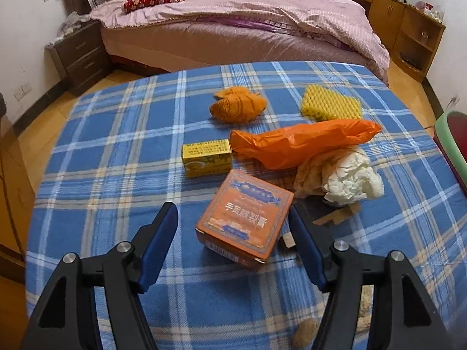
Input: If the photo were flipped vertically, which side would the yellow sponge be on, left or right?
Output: right
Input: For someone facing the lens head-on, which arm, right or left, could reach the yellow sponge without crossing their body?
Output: left
